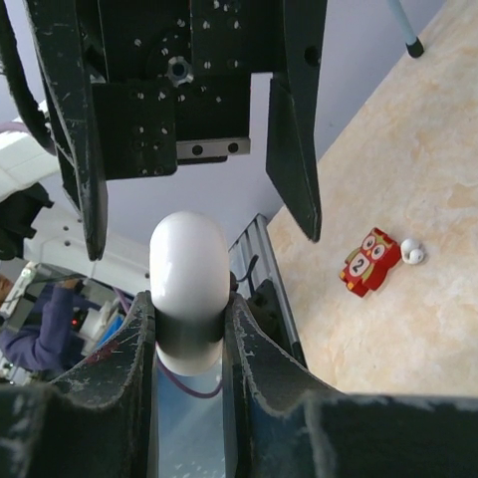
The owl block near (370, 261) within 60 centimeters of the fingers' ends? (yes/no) yes
